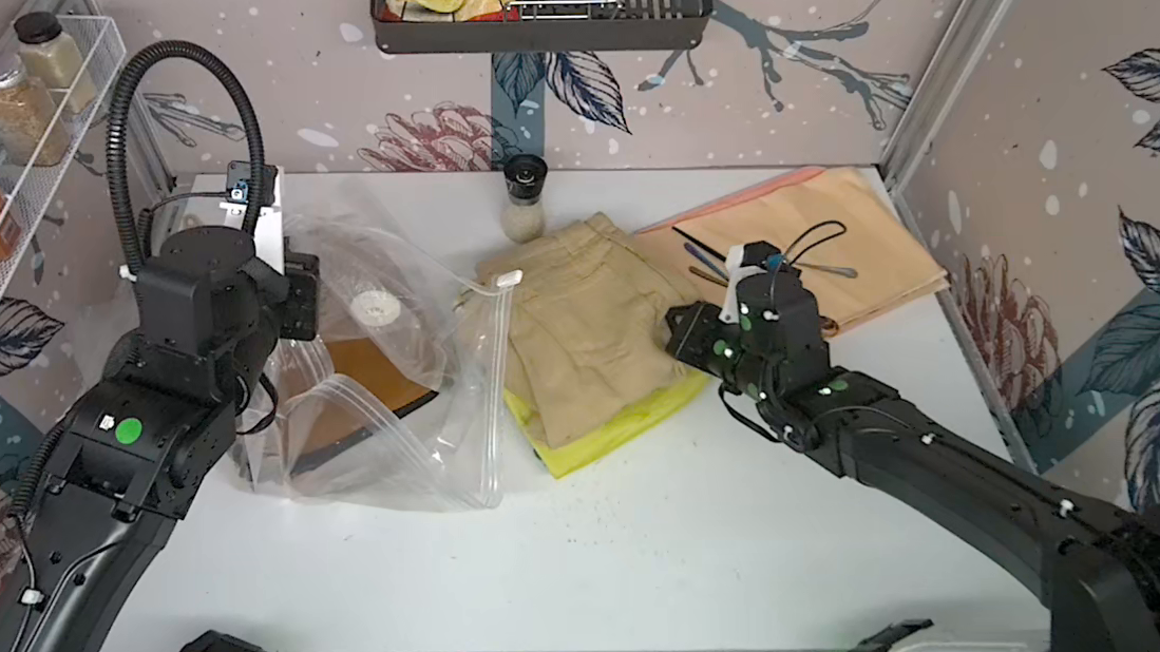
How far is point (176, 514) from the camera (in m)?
0.461
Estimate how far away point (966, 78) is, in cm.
110.2
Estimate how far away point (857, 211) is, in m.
1.176
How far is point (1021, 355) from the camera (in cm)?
99.3
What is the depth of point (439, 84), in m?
1.178
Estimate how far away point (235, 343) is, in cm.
50.1
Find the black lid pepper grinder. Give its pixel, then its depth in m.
(525, 172), 1.078 m
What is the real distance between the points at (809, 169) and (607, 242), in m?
0.454
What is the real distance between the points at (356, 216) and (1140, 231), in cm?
96.6
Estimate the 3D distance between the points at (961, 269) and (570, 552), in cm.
71.2
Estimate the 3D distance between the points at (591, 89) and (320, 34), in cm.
41.8
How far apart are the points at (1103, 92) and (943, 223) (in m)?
0.348
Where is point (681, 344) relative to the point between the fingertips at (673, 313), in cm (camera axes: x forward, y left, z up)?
-11.0, 1.9, -2.0
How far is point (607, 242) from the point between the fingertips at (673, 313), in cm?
13.9
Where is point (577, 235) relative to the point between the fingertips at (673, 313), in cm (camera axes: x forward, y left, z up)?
12.6, 9.6, 9.0
